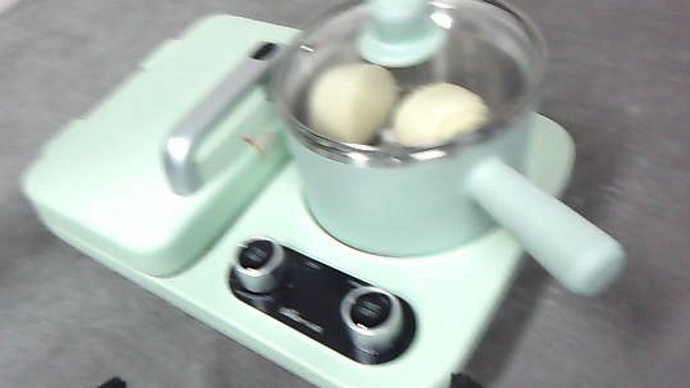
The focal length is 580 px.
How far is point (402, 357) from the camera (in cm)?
33.1
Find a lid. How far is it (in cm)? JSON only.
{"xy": [372, 101], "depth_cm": 38.0}
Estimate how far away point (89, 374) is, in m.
0.43
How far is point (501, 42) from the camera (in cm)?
35.9
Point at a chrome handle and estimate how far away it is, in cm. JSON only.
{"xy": [186, 179], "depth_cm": 39.3}
